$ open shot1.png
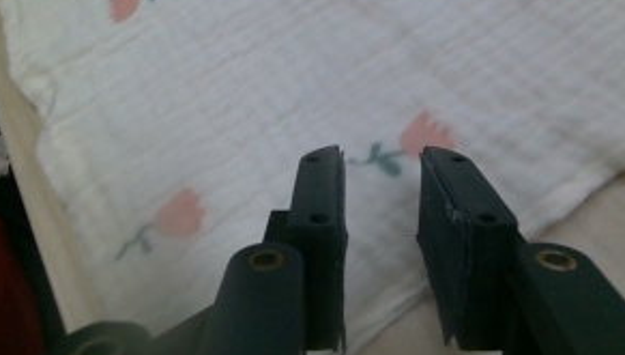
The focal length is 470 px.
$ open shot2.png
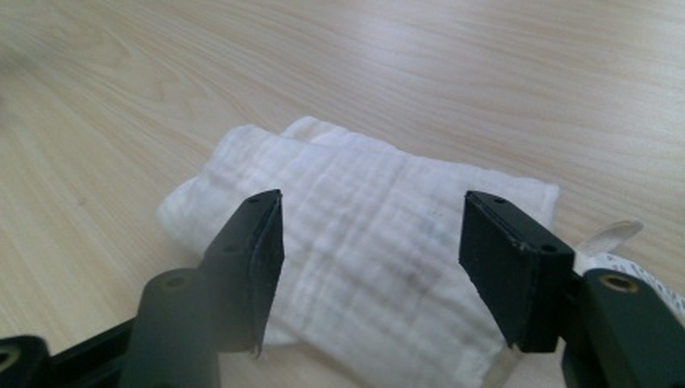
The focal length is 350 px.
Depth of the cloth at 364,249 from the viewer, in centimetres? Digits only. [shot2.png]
13.6
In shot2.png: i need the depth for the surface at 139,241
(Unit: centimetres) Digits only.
19.7
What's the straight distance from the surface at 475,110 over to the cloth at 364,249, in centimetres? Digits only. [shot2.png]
13.2
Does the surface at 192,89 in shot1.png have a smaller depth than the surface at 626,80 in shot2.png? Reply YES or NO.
YES
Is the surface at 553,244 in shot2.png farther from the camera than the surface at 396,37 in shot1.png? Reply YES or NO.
NO
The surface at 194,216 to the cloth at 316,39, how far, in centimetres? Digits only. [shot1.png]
7.6
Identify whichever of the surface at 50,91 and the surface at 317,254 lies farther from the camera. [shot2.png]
surface at 50,91
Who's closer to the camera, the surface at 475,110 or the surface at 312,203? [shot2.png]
surface at 312,203
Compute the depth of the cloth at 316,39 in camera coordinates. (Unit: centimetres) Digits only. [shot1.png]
17.0
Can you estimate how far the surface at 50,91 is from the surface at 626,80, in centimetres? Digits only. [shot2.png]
43.3
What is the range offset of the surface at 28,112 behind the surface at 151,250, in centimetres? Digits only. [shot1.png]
4.2
